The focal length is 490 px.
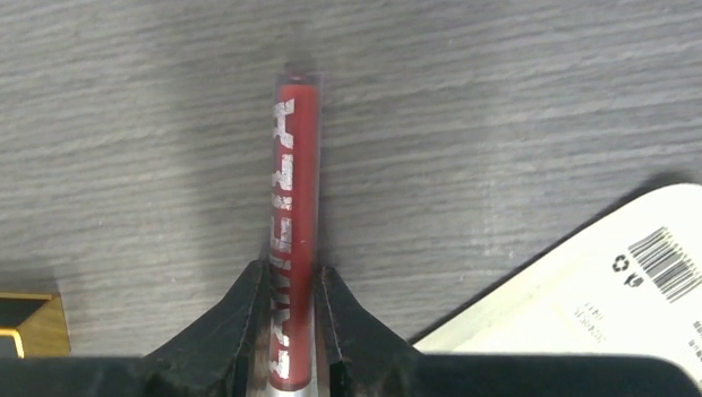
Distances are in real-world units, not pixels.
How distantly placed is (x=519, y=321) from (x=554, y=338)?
12mm

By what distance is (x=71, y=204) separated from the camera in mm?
142

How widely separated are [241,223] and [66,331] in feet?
0.239

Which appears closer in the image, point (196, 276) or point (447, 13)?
point (447, 13)

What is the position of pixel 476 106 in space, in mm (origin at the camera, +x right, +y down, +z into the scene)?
(33, -24, 136)

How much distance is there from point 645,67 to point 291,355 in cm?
12.2

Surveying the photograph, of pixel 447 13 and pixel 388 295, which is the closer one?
pixel 447 13

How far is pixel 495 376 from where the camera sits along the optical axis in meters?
0.034

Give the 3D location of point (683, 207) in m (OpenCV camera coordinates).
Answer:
(0.090, 0.003, 0.143)

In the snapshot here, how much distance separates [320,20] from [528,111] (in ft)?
0.197

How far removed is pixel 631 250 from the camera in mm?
146

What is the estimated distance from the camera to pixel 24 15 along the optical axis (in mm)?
126

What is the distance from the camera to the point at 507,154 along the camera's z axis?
14.0 cm

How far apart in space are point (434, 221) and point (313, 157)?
0.138ft

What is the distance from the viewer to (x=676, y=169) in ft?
0.465

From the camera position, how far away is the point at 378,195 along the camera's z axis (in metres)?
0.143

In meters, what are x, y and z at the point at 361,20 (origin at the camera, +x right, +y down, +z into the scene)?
(0.002, -0.046, 0.129)

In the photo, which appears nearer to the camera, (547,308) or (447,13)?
(447,13)

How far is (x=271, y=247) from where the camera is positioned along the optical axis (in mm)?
134

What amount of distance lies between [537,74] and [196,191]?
0.325 feet

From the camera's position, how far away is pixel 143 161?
0.454 ft
